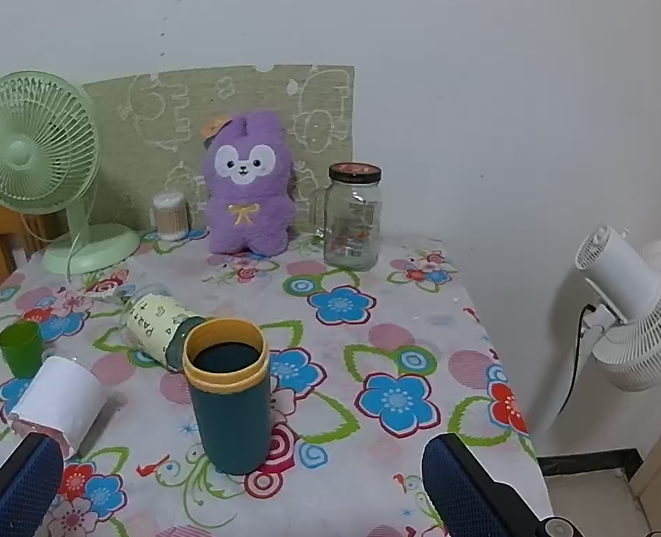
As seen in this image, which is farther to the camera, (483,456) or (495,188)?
(495,188)

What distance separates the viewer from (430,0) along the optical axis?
0.58 meters

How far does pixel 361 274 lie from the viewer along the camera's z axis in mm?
605

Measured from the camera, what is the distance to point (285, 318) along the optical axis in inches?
19.50

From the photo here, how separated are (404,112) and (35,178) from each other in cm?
55.9

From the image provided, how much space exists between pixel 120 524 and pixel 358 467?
188mm

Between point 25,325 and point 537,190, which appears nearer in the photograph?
point 25,325

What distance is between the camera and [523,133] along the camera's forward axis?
67.1 centimetres

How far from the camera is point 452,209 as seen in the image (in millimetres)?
730

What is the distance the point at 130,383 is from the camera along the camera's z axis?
14.77 inches

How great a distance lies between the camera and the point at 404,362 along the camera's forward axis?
1.428 ft

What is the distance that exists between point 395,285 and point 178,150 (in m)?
0.42

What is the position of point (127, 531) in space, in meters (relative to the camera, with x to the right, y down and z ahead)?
(-0.137, 0.185, 0.236)

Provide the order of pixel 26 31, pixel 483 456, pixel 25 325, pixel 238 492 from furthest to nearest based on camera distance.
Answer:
pixel 26 31, pixel 25 325, pixel 483 456, pixel 238 492

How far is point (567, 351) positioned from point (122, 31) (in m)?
1.08

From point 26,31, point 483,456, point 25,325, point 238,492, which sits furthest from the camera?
point 26,31

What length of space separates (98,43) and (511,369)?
1033 millimetres

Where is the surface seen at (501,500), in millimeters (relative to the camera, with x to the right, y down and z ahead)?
(40, 48, 79)

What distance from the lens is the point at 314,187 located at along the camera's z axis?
0.71 meters

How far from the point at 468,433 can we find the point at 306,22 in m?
0.59

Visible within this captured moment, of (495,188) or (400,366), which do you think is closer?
(400,366)

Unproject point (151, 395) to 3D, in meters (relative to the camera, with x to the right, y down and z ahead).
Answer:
(-0.166, 0.118, 0.365)

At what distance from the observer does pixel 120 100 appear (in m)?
0.63
